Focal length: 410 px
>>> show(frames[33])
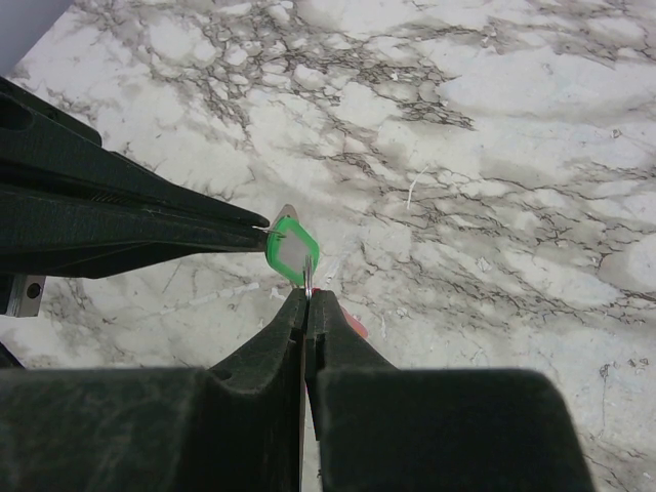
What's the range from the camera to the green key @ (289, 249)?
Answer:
16 centimetres
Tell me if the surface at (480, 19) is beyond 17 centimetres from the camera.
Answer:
yes
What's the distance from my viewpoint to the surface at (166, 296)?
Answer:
34 centimetres
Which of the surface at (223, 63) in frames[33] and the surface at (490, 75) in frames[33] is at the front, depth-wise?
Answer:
the surface at (490, 75) in frames[33]
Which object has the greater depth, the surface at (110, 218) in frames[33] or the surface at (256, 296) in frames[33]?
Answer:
the surface at (256, 296) in frames[33]
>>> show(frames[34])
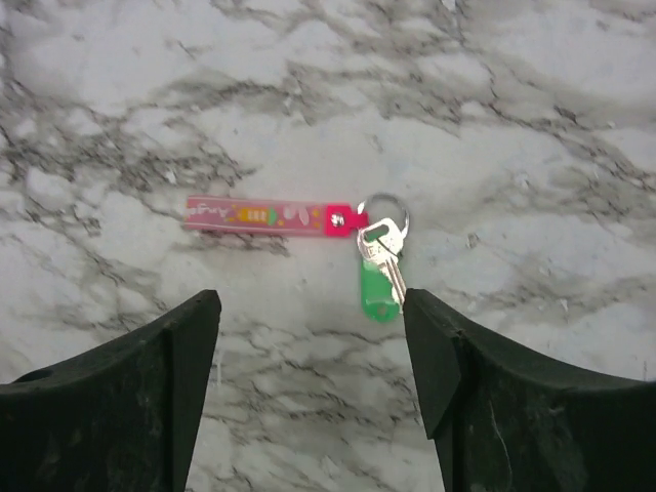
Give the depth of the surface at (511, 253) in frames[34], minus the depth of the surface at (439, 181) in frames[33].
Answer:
-10 centimetres
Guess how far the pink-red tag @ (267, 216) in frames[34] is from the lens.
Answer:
24 centimetres
